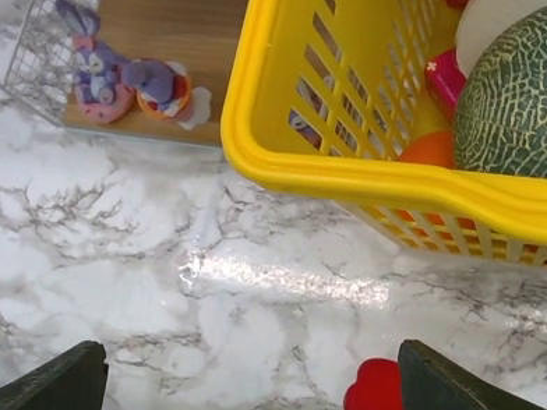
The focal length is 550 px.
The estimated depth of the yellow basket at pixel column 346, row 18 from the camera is 26.8 cm.
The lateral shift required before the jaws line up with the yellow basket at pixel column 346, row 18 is 4.4 cm to the right.
